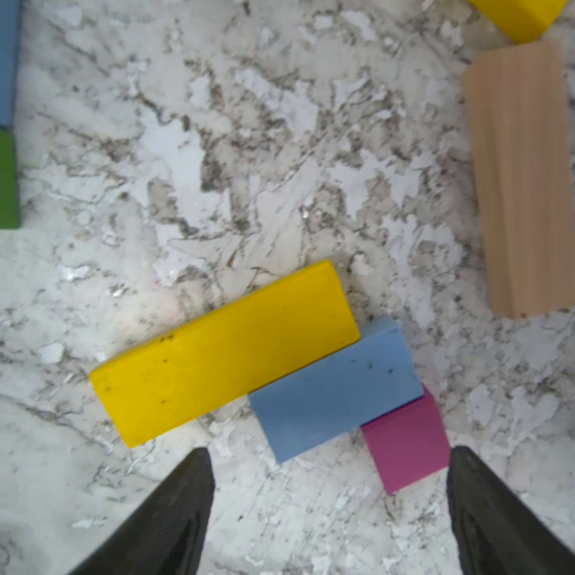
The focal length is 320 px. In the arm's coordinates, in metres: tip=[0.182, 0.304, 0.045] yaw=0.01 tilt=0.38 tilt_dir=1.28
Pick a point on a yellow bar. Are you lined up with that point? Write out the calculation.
Yellow bar: at (200, 366)
Spot straight below the gripper: (315, 424)
Offset right in the picture ≈ -0.041 m
Offset up in the picture ≈ 0.022 m
Picture right, in the arm's axes = (cos(yaw), sin(yaw)) = (cos(0.01), sin(0.01)) = (1.000, 0.010)
Picture up, in the arm's axes = (-sin(yaw), cos(yaw)) = (-0.010, 1.000)
Move = offset right × picture right + offset up × picture up = -0.041 × (1.000, 0.010) + 0.022 × (-0.010, 1.000) = (-0.041, 0.022) m
Target = tip + move = (0.182, 0.304) + (-0.041, 0.022) = (0.141, 0.326) m
Distance to move = √((-0.041)² + 0.022²) = 0.047 m
Lined up (within 0.02 m)? 0.047 ≥ 0.02, so no
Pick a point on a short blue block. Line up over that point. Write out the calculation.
Short blue block: at (350, 388)
Spot straight below the gripper: (315, 424)
Offset right in the picture ≈ 0.012 m
Offset up in the picture ≈ 0.013 m
Picture right, in the arm's axes = (cos(yaw), sin(yaw)) = (cos(0.01), sin(0.01)) = (1.000, 0.010)
Picture up, in the arm's axes = (-sin(yaw), cos(yaw)) = (-0.010, 1.000)
Move = offset right × picture right + offset up × picture up = 0.012 × (1.000, 0.010) + 0.013 × (-0.010, 1.000) = (0.012, 0.013) m
Target = tip + move = (0.182, 0.304) + (0.012, 0.013) = (0.194, 0.317) m
Distance to move = √(0.012² + 0.013²) = 0.018 m
Lined up before the move (within 0.02 m)? 0.018 < 0.02, so yes
